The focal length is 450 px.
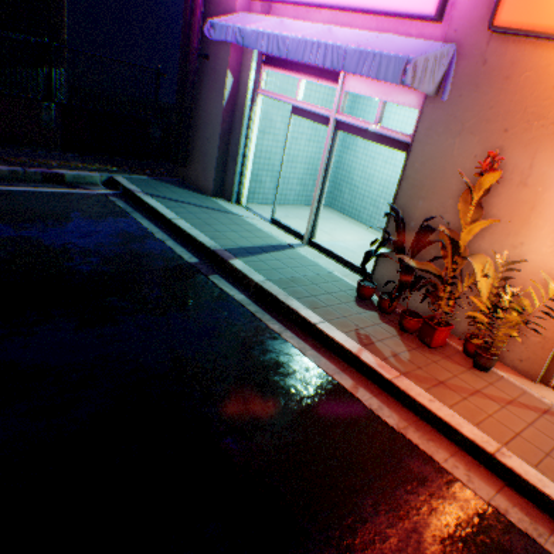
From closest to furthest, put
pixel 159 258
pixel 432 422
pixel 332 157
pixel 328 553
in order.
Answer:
1. pixel 328 553
2. pixel 432 422
3. pixel 159 258
4. pixel 332 157

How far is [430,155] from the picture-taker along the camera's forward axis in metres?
6.66

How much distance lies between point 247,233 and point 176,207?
1.63 meters

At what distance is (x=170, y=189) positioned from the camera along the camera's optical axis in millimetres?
10919

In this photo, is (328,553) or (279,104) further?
(279,104)

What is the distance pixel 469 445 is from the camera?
4332 millimetres

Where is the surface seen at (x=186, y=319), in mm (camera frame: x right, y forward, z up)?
(-1120, 6006, -566)

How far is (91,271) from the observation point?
22.3ft

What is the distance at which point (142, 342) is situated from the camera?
536cm

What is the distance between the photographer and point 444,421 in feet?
14.9

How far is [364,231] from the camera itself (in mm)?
11141

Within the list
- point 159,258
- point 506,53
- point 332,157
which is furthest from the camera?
point 332,157

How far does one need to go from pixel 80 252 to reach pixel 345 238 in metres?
5.31

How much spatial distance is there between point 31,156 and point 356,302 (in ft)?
26.6

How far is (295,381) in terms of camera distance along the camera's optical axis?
5122 millimetres

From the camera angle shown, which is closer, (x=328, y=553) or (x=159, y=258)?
(x=328, y=553)

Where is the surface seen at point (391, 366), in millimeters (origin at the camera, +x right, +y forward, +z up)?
(1425, 5386, -1110)

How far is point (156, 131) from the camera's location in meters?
13.1

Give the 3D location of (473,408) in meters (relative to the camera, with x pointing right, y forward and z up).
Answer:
(2.25, 4.82, -1.51)

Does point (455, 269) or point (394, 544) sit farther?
point (455, 269)

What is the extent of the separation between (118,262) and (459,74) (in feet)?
18.4

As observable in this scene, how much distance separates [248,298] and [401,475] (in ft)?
11.9

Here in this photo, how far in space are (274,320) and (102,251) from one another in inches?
118
